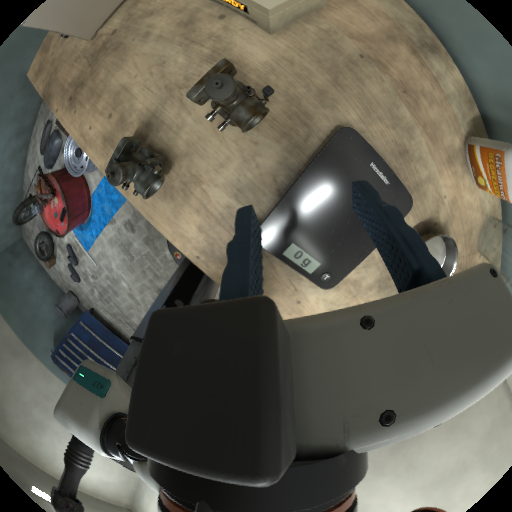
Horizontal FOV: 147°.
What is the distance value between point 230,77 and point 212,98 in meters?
0.026

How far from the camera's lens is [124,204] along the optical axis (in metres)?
1.259

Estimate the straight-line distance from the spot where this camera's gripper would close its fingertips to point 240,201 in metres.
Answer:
0.164

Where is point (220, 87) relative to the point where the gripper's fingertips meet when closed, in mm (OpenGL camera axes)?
(-33, 121, 4)

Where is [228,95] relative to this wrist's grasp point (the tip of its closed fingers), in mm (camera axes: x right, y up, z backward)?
(-26, 117, -3)

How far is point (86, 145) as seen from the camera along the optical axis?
0.243 meters

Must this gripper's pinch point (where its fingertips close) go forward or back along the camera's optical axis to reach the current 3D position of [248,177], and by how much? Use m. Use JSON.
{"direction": "forward", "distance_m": 0.134}

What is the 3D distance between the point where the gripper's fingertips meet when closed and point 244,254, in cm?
4.7

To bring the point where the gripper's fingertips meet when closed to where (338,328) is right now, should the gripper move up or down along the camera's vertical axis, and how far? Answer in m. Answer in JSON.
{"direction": "down", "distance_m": 0.046}

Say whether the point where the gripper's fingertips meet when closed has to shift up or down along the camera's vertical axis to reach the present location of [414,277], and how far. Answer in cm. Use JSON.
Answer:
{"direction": "down", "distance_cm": 3.6}

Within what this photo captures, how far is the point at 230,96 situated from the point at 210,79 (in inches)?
1.06

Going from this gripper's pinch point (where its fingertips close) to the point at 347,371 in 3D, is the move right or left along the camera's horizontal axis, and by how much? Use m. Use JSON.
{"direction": "right", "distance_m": 0.020}

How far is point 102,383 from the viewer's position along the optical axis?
0.276 m

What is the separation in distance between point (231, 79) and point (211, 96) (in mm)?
24

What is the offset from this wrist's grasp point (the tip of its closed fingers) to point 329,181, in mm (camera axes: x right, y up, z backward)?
(97, 73, -108)

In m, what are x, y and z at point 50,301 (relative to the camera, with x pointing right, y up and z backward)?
(-3.023, -0.669, -1.756)

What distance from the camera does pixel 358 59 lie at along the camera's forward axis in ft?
0.508

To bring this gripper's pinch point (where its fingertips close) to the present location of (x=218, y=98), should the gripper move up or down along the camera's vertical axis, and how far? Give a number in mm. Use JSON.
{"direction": "up", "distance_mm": 115}

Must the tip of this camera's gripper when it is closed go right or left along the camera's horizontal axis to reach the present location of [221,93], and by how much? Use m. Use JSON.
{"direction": "left", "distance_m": 0.032}

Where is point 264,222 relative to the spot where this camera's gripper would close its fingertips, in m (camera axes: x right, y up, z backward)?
(0.011, 0.021, -0.147)
